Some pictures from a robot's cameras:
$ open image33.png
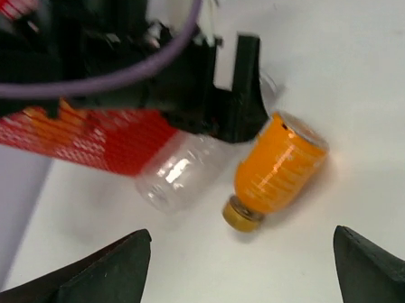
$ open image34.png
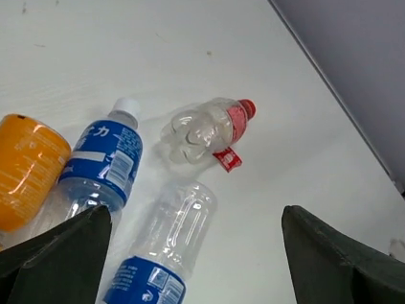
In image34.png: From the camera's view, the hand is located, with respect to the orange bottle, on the right.
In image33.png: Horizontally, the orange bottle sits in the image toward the right.
